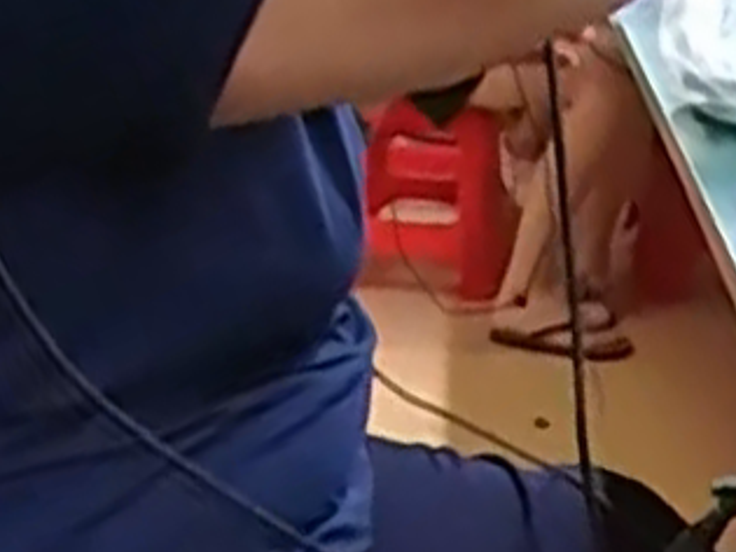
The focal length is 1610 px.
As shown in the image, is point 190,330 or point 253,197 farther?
point 190,330

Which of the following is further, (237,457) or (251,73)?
(237,457)

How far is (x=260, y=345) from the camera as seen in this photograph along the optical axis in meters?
0.877

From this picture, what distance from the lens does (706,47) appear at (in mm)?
1188

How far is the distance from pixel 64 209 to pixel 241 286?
13.0cm

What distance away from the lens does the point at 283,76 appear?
0.675 m

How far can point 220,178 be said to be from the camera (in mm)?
754

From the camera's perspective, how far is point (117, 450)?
2.585 feet

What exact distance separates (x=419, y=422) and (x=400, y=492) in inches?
18.39

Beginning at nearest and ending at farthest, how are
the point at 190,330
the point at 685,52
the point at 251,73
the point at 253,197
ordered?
the point at 251,73
the point at 253,197
the point at 190,330
the point at 685,52

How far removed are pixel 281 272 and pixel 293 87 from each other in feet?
0.558

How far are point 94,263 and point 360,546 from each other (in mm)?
242

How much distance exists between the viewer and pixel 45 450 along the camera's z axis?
777 millimetres

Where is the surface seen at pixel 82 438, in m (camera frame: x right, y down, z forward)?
(-0.135, 0.078, 0.784)

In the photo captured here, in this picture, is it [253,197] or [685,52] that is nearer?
[253,197]

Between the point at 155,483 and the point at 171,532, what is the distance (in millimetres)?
26

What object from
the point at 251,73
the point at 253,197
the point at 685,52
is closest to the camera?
the point at 251,73

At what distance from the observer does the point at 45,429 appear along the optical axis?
778mm

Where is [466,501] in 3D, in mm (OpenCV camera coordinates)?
(67, 153, 1091)

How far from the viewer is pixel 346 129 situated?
79.3cm

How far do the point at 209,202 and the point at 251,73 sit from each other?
128 millimetres

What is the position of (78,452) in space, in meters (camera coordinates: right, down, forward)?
(-0.137, 0.084, 0.782)

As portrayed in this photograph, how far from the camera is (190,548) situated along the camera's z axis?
803 millimetres
